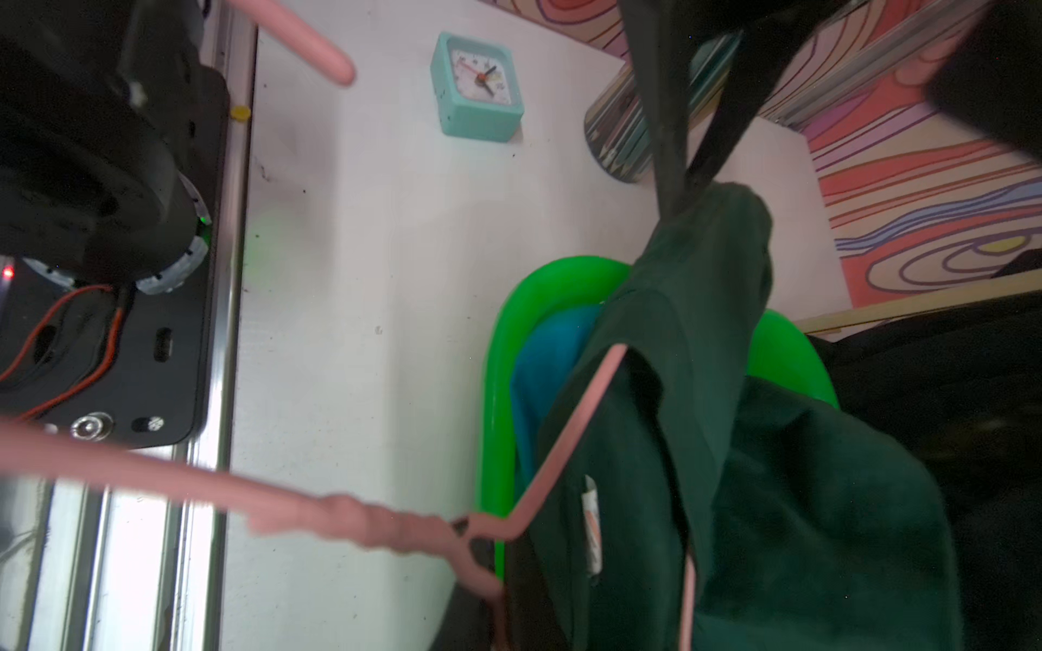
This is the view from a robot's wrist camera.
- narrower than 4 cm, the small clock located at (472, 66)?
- No
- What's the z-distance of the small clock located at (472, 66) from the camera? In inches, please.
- I'd say 10.9 in.
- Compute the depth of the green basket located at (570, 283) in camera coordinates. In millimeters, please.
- 185 mm from the camera.
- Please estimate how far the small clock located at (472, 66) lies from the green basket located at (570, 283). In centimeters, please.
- About 19.7 cm apart.
